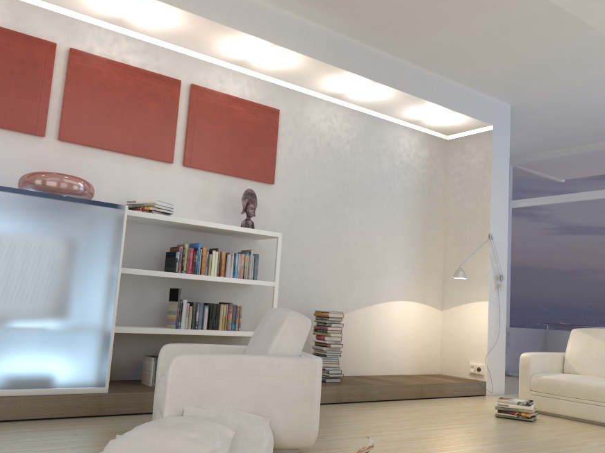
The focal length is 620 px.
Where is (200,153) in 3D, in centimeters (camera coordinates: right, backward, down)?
(-96, -585, -69)

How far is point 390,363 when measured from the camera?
23.5 feet

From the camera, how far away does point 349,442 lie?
4110 mm

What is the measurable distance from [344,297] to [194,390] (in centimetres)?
359

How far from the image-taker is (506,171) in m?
7.57

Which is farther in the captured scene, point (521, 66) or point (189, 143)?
point (521, 66)

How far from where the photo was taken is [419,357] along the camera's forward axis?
24.5 ft

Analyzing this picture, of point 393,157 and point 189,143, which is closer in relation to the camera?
point 189,143

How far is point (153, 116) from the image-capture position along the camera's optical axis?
18.3 feet

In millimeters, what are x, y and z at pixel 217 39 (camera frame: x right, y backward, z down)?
(-774, -5611, -1702)

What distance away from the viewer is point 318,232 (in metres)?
6.67

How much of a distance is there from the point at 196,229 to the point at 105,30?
1.90 m

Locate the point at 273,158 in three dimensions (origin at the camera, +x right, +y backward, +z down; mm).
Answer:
(-299, -6338, -699)

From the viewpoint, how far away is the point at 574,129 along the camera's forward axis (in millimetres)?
8491

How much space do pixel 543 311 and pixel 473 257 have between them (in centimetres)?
645

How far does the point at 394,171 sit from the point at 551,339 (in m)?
5.10

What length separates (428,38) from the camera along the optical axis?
19.8 ft

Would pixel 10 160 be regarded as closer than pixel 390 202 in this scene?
Yes

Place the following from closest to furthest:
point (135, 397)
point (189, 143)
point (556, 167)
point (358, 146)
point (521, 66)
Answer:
1. point (135, 397)
2. point (189, 143)
3. point (521, 66)
4. point (358, 146)
5. point (556, 167)

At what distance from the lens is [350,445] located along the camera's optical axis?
4.01 meters

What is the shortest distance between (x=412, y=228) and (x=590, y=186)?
743 cm

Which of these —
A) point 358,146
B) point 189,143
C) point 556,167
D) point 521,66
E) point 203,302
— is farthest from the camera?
point 556,167

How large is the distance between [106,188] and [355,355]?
128 inches
